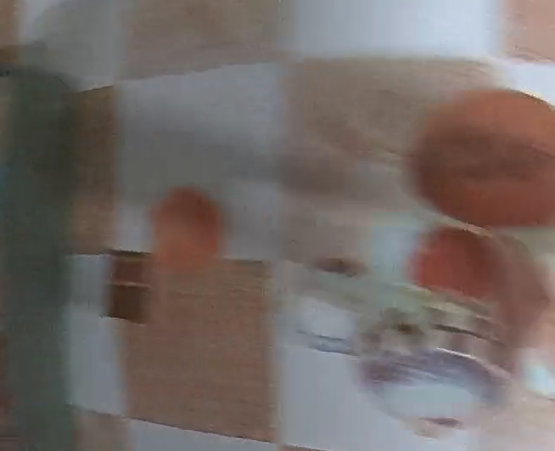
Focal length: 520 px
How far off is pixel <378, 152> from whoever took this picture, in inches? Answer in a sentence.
From the lens, pixel <378, 152> is about 4.9 in away.
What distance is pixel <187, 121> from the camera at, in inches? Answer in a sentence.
The camera is separated from pixel <187, 121> by 5.6 in.
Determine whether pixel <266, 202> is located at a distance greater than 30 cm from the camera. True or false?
False
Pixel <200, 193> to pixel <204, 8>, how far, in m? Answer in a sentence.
The straight-line distance between pixel <200, 193> and pixel <204, 8> is 0.053 m.
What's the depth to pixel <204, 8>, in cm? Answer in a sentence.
The camera is separated from pixel <204, 8> by 14.0 cm.
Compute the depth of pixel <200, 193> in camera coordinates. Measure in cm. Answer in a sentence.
The z-distance from the camera to pixel <200, 193> is 14.3 cm.
